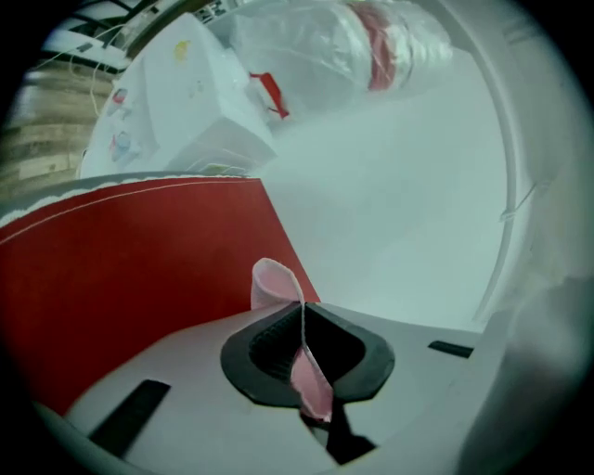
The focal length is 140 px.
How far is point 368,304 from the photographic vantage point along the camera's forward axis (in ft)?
1.888

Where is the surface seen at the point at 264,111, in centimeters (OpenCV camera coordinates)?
(-6.4, -22.4, 20.2)

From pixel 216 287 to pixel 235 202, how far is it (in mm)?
147

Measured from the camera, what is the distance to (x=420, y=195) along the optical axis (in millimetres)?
395

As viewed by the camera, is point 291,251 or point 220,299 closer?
point 220,299

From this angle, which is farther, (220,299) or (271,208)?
(271,208)

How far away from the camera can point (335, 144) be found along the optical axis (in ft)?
1.171

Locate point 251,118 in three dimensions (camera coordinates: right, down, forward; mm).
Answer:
(-72, -173, 166)

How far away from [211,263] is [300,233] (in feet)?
1.102

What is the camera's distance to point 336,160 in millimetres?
374

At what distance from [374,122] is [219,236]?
499mm

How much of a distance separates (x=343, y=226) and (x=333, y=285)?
0.798ft

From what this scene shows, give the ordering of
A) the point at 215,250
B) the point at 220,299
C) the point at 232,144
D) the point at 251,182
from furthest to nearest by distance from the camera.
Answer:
the point at 251,182 > the point at 232,144 > the point at 215,250 > the point at 220,299

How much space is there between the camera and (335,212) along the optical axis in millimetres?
430

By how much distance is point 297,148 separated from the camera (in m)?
0.364

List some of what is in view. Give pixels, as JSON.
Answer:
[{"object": "pink fabric", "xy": [272, 284]}]

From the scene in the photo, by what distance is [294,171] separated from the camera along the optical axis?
1.270 ft

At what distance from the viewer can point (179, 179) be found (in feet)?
0.397
